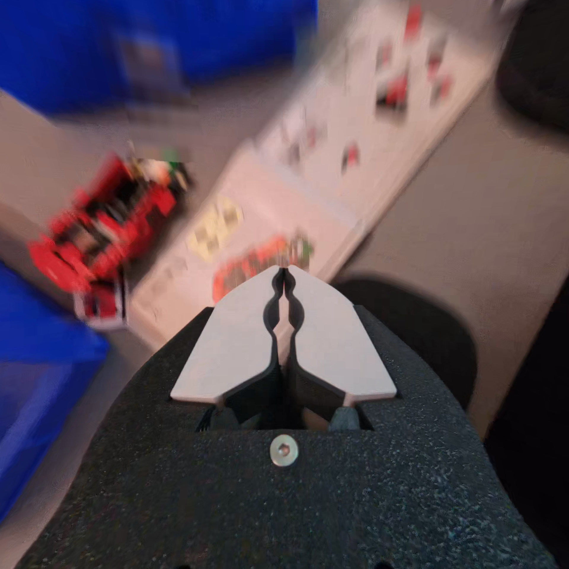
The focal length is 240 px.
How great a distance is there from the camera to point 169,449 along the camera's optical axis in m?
0.05

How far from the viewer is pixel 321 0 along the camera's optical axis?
9.10 inches

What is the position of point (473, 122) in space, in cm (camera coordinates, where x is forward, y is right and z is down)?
(20.4, 16.2, -13.9)

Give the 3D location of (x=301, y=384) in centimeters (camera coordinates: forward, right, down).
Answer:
(7.1, 0.5, 3.0)

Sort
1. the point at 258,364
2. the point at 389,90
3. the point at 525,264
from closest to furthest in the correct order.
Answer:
the point at 258,364 → the point at 525,264 → the point at 389,90

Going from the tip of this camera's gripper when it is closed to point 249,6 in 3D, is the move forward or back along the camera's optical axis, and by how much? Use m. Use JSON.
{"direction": "forward", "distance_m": 0.035}

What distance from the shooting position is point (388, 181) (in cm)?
20.6

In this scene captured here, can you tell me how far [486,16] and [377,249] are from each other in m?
0.23

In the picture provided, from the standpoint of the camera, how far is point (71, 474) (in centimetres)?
20.2

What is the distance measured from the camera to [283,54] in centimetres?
22.1

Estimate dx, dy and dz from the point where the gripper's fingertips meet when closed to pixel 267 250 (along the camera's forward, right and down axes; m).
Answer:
(0.066, -0.015, -0.021)

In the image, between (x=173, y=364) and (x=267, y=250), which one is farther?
(x=267, y=250)

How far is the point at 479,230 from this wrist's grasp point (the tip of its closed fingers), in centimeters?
17.0

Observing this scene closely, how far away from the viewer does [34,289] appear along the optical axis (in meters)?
0.22

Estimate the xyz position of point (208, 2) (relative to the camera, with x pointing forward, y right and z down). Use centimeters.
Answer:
(17.2, -5.5, -20.4)

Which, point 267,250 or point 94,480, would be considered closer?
point 94,480

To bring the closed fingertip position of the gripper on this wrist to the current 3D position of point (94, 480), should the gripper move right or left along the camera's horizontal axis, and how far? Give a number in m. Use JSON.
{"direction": "left", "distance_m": 0.039}

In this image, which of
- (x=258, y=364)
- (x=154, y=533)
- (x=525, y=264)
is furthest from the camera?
(x=525, y=264)

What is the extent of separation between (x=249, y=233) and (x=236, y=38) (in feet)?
0.53

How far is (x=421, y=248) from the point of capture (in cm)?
19.7

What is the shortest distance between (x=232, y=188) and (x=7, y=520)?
1.128 feet

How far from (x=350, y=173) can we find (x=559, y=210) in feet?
0.55

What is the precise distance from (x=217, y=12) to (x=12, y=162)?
255 millimetres

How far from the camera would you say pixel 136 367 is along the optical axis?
20.9 cm

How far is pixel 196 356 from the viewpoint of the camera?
7.5 centimetres

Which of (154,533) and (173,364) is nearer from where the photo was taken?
(154,533)

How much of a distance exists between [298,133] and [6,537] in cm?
42.8
